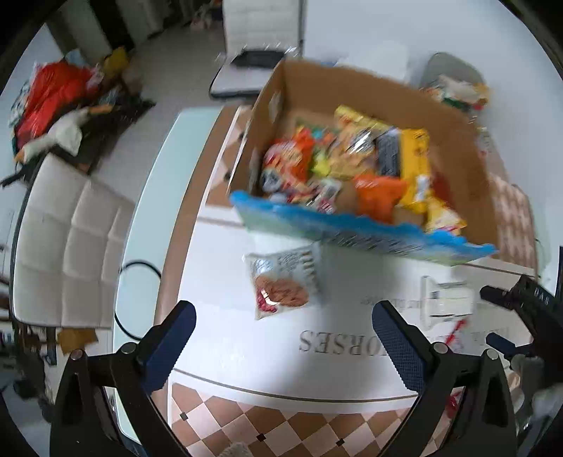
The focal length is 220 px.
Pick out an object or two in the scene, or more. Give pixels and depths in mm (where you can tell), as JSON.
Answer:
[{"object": "plush goose", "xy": [56, 137]}, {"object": "tiled floor", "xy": [169, 88], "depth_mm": 1372}, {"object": "checkered table", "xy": [267, 425]}]

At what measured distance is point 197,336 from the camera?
24.8 centimetres

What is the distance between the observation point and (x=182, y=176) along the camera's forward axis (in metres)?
0.313

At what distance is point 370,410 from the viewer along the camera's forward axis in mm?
216

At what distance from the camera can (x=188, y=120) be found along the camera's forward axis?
349 millimetres

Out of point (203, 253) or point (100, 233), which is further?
point (100, 233)

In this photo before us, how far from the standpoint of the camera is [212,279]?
0.879 ft

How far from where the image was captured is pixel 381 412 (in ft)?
0.698

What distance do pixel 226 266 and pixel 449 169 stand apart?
1.337 feet

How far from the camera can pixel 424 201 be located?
0.862 feet

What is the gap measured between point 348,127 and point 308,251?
0.636 ft

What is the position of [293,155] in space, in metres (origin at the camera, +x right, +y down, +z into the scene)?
(0.012, -0.095, 0.235)

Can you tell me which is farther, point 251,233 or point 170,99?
point 170,99

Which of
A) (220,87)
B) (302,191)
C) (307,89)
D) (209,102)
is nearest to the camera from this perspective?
(302,191)

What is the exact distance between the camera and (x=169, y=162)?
323mm

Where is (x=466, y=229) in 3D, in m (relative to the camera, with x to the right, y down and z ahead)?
(0.278, -0.014, 0.239)

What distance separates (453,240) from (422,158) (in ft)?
0.550

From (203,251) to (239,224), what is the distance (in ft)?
0.202
